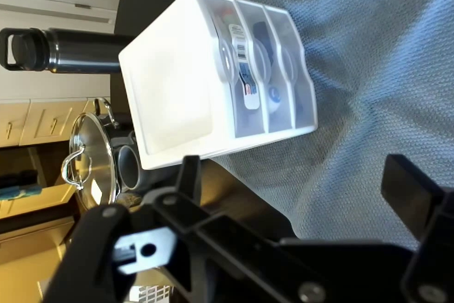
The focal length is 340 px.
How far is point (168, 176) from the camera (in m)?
0.709
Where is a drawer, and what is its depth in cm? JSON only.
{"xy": [236, 63], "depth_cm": 37.2}
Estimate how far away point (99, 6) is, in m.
2.130
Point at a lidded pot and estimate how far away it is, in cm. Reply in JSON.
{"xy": [93, 160], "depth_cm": 76.4}
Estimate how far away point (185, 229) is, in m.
0.098
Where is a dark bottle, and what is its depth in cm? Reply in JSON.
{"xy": [81, 50], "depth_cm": 62.2}
